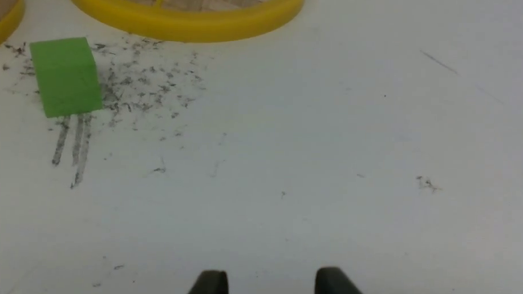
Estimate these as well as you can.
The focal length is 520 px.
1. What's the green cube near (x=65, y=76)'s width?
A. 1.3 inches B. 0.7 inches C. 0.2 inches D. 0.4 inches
A
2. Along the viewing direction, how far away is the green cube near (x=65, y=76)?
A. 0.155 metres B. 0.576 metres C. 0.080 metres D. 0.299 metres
D
